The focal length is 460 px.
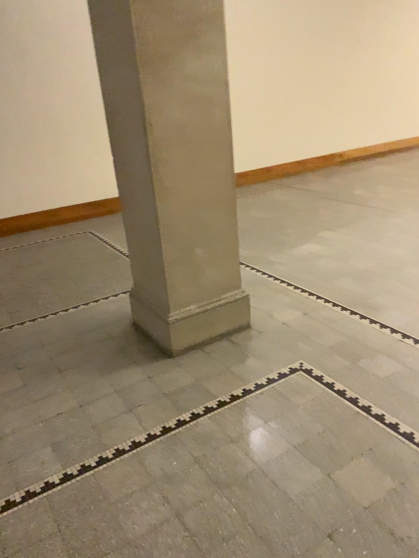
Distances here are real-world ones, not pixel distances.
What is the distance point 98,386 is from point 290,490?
1.25 metres

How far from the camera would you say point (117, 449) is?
83.7 inches

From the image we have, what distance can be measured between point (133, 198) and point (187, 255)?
1.50ft

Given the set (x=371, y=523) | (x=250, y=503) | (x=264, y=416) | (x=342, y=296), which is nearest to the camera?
(x=371, y=523)

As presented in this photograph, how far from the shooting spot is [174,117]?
245cm

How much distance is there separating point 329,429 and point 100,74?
7.32ft

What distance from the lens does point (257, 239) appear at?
4.77 metres

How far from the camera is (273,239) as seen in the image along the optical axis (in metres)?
4.73

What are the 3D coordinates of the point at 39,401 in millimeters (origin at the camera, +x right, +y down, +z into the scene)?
(-922, 699, 2520)

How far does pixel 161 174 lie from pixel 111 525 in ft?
5.51

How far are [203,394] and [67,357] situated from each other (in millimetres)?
979

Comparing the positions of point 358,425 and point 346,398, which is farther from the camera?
point 346,398

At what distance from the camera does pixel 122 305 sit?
361 centimetres

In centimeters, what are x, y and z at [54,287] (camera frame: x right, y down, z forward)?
(-134, 13, 403)

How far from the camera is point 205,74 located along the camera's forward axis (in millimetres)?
2461

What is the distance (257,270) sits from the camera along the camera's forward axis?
13.1ft

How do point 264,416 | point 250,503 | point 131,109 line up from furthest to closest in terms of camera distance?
point 131,109, point 264,416, point 250,503

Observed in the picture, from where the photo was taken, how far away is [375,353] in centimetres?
270

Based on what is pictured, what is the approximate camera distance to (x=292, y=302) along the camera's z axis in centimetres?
337

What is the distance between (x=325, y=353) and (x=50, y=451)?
62.4 inches

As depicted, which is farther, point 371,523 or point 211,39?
point 211,39

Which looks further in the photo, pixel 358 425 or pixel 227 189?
pixel 227 189

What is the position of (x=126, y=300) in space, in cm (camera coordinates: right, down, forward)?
(-65, 22, 368)
